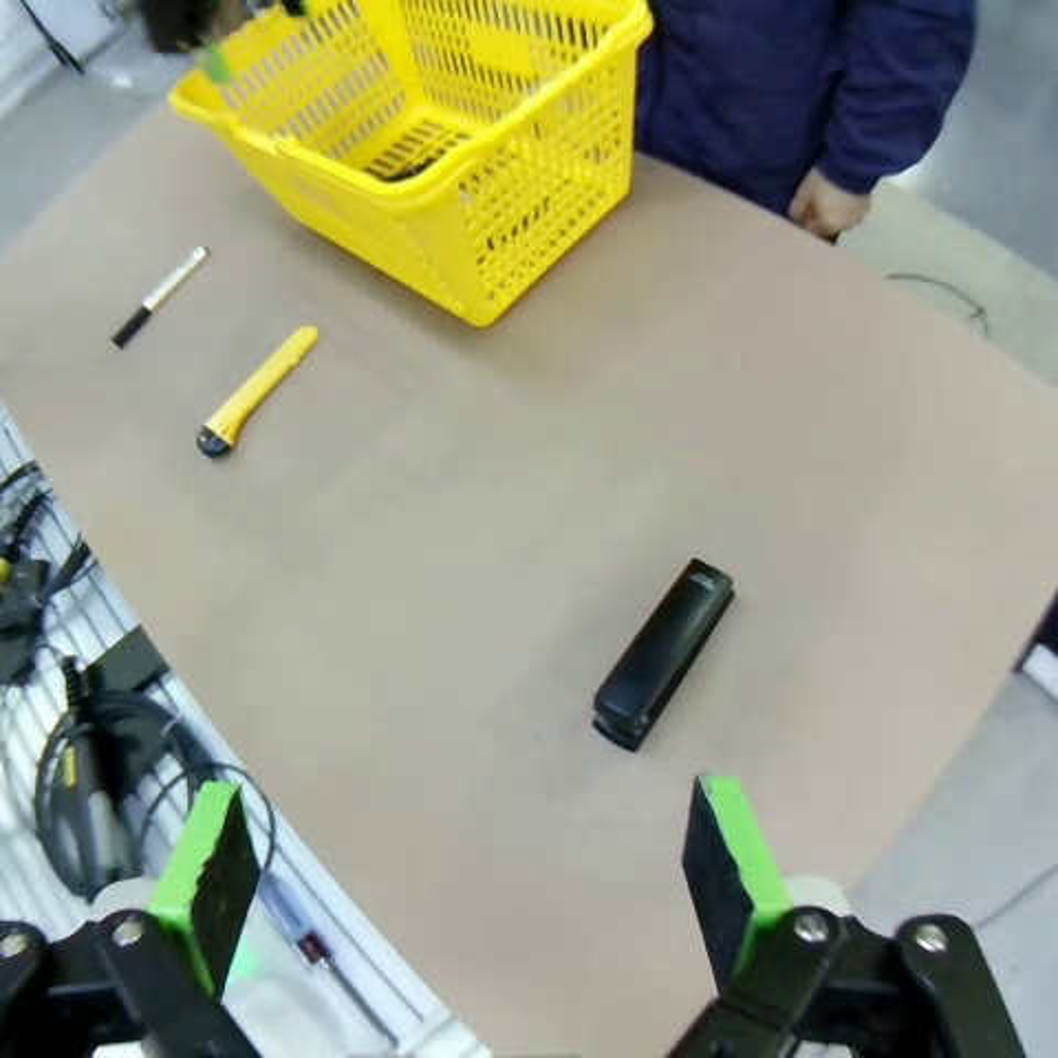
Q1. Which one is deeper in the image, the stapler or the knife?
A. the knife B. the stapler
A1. A

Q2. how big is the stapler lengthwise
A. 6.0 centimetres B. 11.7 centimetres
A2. B

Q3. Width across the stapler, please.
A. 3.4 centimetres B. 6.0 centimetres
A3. A

